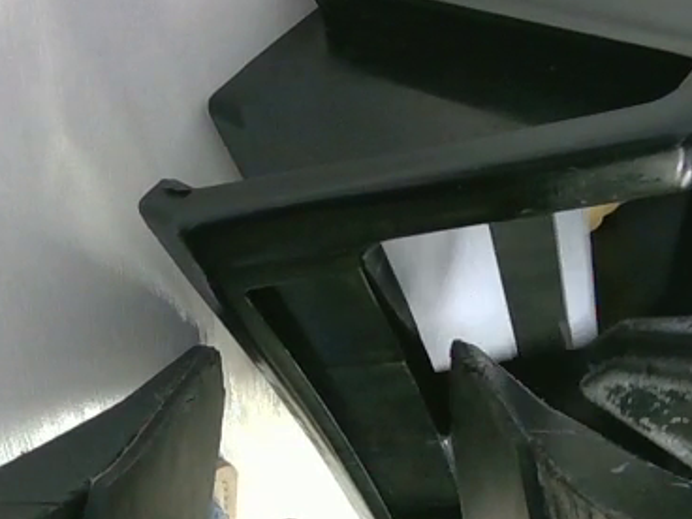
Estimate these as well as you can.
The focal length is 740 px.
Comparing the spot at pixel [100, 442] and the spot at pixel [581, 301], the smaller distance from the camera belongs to the spot at pixel [100, 442].
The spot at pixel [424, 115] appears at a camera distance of 4.2 in.
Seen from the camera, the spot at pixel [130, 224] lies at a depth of 4.9 in.
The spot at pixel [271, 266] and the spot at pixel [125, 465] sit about 1.4 in from each other.
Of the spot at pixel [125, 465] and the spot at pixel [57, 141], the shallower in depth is the spot at pixel [125, 465].
